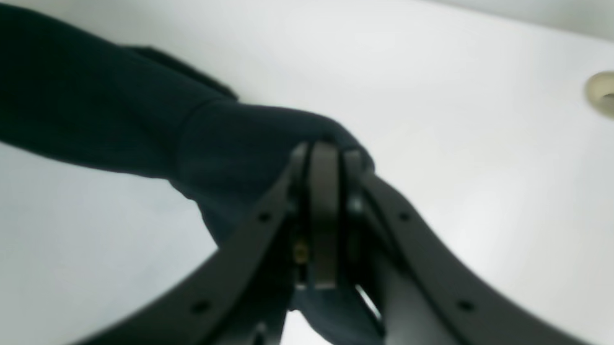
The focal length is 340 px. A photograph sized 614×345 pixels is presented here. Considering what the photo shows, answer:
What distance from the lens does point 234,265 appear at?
0.228 ft

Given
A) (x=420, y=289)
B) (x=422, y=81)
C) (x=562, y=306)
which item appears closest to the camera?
(x=420, y=289)

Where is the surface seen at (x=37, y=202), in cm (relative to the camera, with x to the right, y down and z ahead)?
(-33.1, 3.8, 44.5)

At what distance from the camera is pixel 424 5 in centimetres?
46.9

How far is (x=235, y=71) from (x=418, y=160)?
0.28 m

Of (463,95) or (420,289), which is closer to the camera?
(420,289)

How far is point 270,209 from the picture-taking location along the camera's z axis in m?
0.09

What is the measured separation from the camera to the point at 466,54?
42.8 cm

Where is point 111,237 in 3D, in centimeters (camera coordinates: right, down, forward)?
(-22.6, 7.6, 41.3)

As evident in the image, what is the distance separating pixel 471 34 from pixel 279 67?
261 millimetres

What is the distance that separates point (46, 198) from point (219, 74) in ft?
0.87

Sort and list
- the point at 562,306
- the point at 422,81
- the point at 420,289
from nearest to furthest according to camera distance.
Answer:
the point at 420,289 → the point at 562,306 → the point at 422,81

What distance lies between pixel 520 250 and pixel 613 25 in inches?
12.66

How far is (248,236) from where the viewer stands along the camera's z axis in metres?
0.08

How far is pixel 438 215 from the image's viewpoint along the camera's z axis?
1.183ft

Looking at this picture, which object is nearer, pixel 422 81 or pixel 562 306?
pixel 562 306

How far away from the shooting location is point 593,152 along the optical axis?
0.35 metres

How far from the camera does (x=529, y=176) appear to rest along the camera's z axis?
1.159 ft

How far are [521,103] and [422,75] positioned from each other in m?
0.12

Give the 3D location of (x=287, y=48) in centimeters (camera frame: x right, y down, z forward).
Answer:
(-2.5, -17.3, 48.2)

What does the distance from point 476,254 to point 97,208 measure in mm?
441

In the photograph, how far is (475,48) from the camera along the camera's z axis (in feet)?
1.41

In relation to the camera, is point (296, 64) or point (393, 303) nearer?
point (393, 303)
